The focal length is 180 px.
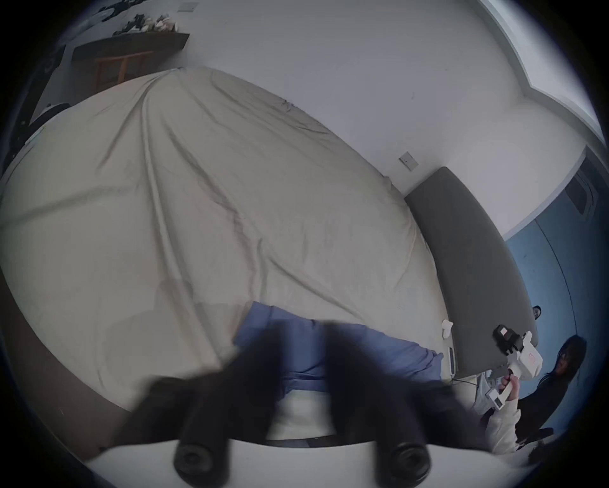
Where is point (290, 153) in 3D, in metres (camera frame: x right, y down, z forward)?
(-0.050, -0.318, 0.581)

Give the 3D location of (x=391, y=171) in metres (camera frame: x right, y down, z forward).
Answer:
(0.727, -0.618, 1.324)

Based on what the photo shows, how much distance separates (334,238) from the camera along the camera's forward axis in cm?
47.3

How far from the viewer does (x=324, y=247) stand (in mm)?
432

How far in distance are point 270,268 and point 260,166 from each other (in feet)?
0.97

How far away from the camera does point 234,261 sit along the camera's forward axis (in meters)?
0.28

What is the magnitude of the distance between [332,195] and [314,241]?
24.6 centimetres

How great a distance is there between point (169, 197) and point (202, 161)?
0.13 meters

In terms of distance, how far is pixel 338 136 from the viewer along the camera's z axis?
1162 millimetres

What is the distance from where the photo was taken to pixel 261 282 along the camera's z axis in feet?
0.94

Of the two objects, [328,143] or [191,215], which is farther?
[328,143]

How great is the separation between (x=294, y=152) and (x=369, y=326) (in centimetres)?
60.4

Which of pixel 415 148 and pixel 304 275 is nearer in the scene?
pixel 304 275

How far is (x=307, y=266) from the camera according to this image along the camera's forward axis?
0.37 meters

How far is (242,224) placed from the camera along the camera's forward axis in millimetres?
324

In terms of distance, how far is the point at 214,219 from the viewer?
0.29m

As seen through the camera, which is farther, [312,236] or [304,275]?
[312,236]

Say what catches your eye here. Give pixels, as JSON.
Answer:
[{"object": "shirt", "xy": [379, 357]}]
